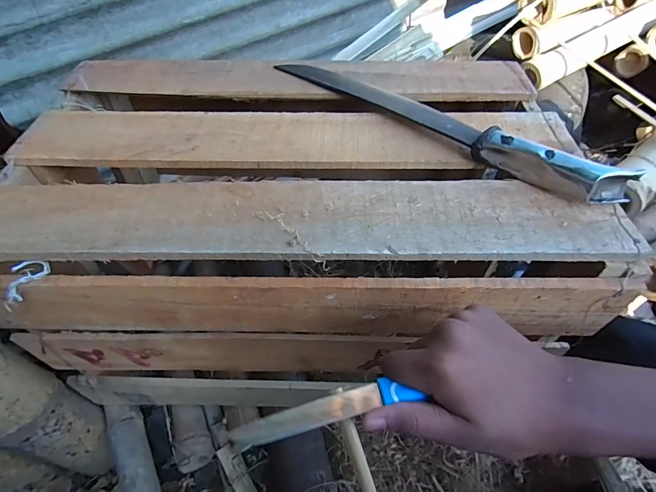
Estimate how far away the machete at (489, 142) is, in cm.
39.5
